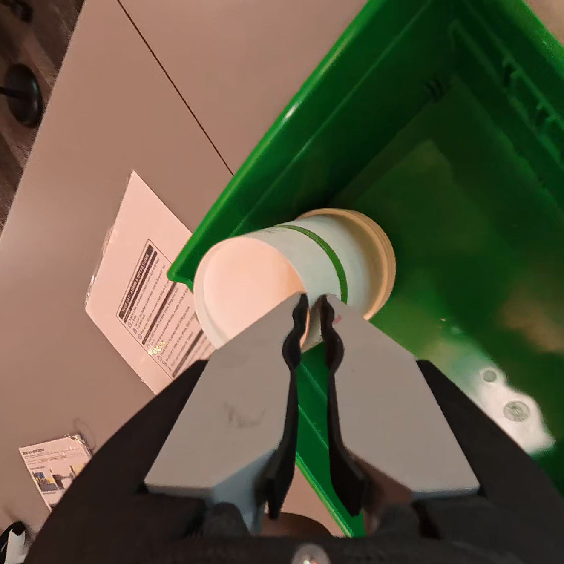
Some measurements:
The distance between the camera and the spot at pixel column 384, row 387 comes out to 3.2 inches.
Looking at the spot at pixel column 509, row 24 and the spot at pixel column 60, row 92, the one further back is the spot at pixel column 60, row 92.
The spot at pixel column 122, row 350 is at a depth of 18.3 inches.
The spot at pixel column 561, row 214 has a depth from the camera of 7.7 inches.
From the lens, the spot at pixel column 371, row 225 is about 8.6 inches away.
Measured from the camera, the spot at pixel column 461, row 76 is 8.5 inches away.
